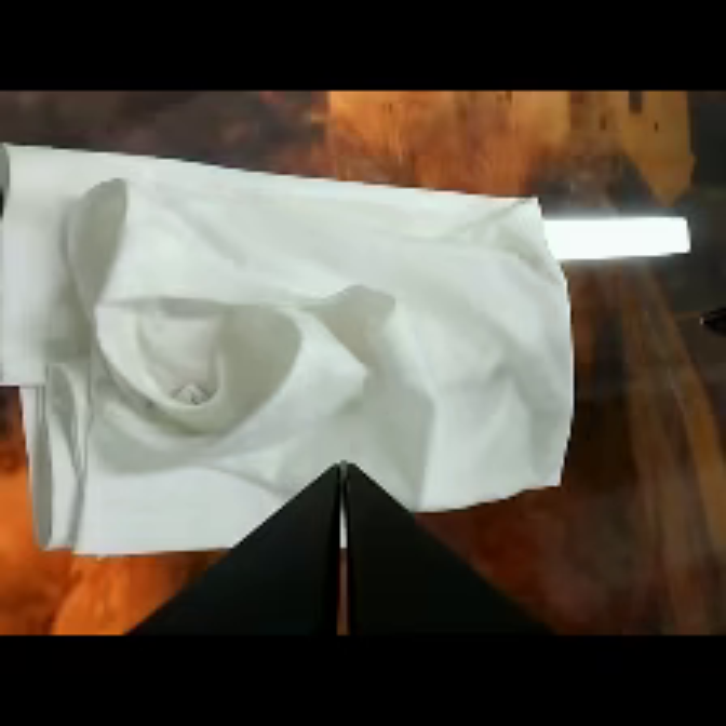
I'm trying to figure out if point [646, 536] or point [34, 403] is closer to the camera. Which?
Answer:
point [34, 403]
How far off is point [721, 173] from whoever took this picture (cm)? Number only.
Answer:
64.4
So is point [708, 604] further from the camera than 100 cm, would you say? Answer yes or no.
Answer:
no
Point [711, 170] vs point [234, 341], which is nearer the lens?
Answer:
point [234, 341]
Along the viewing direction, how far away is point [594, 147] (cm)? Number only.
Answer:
56.2
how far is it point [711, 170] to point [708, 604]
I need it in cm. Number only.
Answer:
35.9
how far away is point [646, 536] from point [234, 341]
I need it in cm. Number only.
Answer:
39.8
